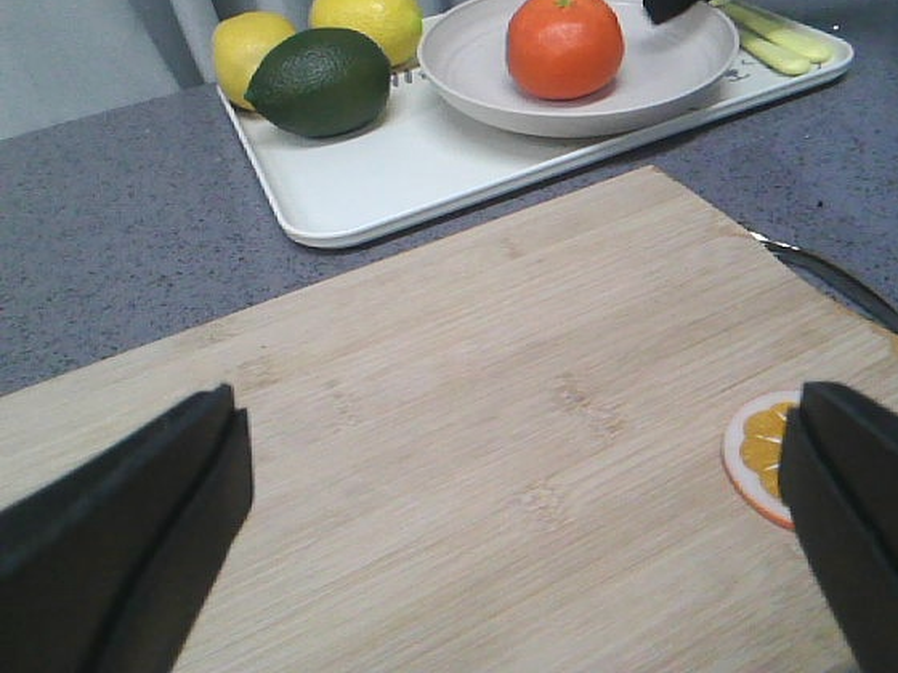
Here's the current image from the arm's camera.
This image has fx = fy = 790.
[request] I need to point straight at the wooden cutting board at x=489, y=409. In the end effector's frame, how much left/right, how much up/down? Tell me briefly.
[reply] Move the gripper 0.6 cm left and 8.2 cm down.
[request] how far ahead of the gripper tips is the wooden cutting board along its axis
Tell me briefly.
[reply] About 15.3 cm, forward only.
